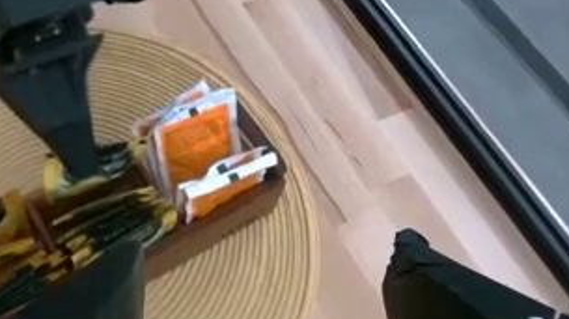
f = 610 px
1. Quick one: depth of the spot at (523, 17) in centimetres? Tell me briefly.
Its depth is about 199.2 centimeters.
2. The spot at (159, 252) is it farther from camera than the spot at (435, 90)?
No
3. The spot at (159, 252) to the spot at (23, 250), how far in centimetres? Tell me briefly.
It comes to 8.8 centimeters.
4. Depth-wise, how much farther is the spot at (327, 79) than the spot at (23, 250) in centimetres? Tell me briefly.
Roughly 21.6 centimeters farther from the camera.
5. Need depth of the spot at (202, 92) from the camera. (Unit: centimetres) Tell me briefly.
Close to 41.8 centimeters.
